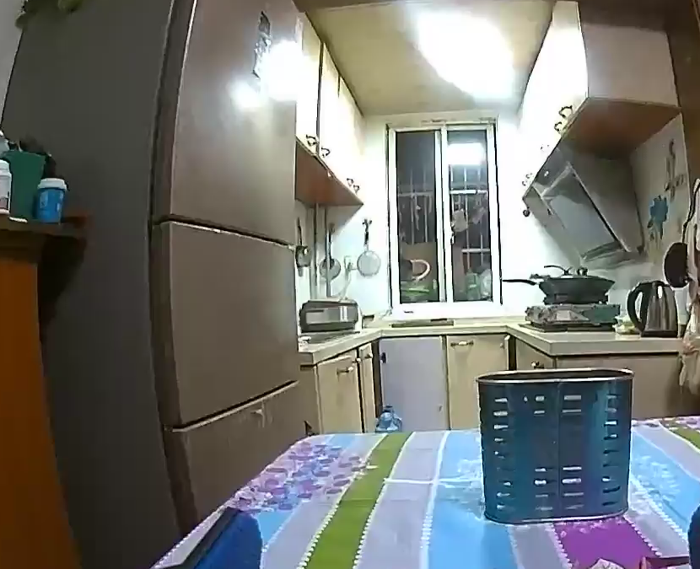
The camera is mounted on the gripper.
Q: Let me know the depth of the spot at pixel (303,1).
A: 1705 millimeters.
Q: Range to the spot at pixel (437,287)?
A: 3611 millimeters.
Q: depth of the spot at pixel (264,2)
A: 1122 millimeters.
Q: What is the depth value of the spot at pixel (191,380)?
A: 862 millimeters.
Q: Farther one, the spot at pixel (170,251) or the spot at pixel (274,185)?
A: The spot at pixel (274,185).
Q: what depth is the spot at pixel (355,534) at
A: 465 millimeters.
